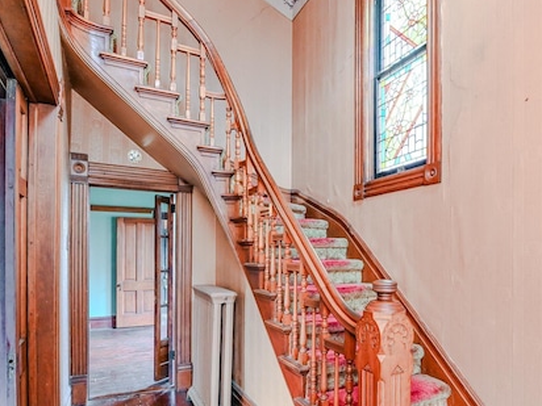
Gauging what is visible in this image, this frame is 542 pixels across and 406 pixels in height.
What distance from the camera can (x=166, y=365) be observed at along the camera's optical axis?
456 cm

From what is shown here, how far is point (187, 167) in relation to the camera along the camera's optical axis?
368 cm

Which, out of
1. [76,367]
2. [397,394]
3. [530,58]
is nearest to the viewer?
[397,394]

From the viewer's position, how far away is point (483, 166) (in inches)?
85.5

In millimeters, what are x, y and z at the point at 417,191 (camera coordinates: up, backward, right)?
(77, -2673, 953)

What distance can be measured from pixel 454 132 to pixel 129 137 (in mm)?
2853

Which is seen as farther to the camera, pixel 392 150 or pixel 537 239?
pixel 392 150

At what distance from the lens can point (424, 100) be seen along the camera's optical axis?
8.92 ft

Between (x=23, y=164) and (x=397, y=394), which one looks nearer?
(x=397, y=394)

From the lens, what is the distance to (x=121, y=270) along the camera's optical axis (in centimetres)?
791

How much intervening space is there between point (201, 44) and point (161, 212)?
1.93 m

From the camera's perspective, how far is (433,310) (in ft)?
8.15

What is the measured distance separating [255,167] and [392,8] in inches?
63.2

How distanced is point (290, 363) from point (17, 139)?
1.83m

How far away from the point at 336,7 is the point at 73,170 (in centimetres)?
270

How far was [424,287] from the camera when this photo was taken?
101 inches

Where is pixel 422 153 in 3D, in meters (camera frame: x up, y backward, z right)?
(0.33, -2.72, 1.01)

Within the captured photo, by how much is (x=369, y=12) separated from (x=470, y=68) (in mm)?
1312

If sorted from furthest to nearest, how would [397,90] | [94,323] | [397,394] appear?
[94,323], [397,90], [397,394]

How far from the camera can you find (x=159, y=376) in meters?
4.52

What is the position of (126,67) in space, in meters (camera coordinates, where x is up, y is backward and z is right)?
(0.98, -3.24, -1.02)

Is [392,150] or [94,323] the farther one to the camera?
[94,323]

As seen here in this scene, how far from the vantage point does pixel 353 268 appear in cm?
316
